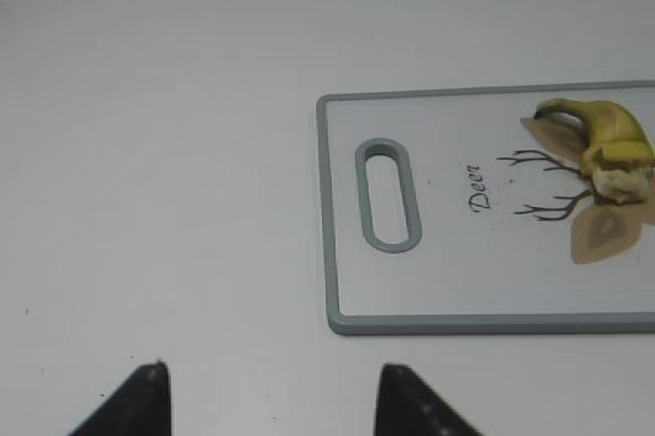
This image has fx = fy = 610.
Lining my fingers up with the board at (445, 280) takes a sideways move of 11.4 cm to the right.
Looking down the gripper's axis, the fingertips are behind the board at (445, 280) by 26.0 cm.
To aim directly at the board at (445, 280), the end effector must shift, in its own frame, down.
